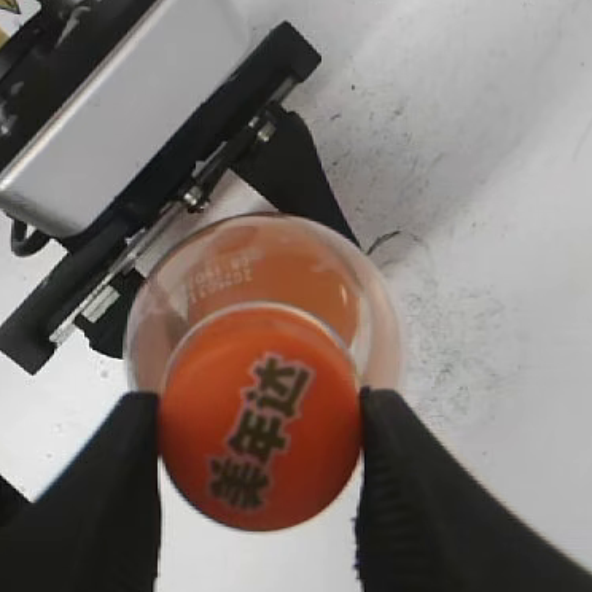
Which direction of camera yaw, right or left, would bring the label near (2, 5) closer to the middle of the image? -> left
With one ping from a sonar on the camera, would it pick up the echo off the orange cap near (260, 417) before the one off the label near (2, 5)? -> yes
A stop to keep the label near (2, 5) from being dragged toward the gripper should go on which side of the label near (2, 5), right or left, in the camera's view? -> right
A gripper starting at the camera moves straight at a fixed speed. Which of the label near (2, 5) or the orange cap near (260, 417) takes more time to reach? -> the label
